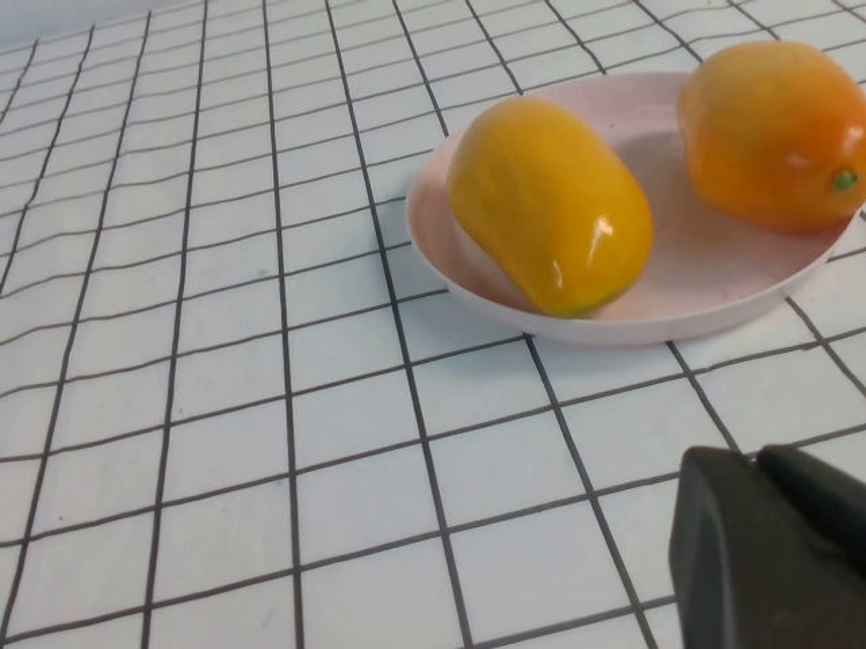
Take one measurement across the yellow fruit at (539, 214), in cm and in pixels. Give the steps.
Actual span: about 6.0 cm
Edges: (492, 259), (610, 149)
Span in pixels = sqrt((610 - 492)^2 + (259 - 149)^2) = 161 px
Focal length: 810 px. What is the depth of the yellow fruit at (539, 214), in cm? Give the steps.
Distance from the camera = focal length * actual span / span in pixels = 810 * 6.0 / 161 = 30.2 cm
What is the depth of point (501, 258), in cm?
30.6
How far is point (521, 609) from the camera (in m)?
0.233
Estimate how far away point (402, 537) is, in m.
0.258
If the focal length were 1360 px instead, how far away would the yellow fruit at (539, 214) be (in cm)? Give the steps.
Distance from the camera = focal length * actual span / span in pixels = 1360 * 6.0 / 161 = 50.7 cm
